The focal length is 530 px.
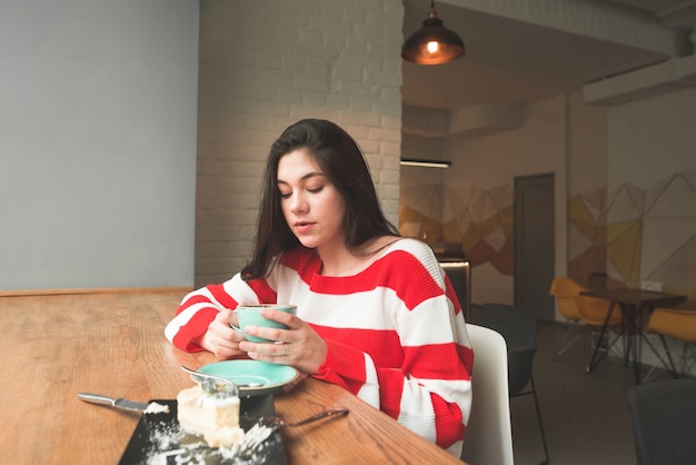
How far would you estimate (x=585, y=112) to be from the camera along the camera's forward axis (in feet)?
21.7

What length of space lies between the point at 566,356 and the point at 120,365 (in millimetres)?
5326

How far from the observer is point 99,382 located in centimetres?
90

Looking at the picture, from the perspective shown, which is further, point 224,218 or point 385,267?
point 224,218

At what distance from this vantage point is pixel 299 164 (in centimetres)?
118

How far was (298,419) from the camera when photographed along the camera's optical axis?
0.72 m

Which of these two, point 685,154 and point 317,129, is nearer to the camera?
point 317,129

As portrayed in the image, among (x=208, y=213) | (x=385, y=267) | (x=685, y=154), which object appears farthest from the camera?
(x=685, y=154)

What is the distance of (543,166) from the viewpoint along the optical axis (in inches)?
286

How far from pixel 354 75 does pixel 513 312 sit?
72.6 inches

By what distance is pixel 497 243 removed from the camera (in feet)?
26.5

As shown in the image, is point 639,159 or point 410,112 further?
point 410,112

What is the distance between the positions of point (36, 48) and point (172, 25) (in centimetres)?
57

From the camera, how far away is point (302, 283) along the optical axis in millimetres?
1338

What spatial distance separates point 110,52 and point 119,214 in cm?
70

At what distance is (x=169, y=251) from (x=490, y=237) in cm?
651

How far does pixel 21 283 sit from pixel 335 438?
77.9 inches

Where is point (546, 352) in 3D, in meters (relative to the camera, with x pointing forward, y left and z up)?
(5.65, -2.13, -1.28)

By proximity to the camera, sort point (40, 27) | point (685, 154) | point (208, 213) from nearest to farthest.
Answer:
point (40, 27)
point (208, 213)
point (685, 154)

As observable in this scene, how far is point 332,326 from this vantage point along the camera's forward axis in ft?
3.94

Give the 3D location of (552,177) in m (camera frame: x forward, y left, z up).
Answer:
(7.20, -2.79, 0.75)

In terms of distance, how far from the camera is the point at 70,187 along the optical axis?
2.20m

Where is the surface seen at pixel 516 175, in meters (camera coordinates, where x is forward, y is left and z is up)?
(7.71, -2.47, 0.84)
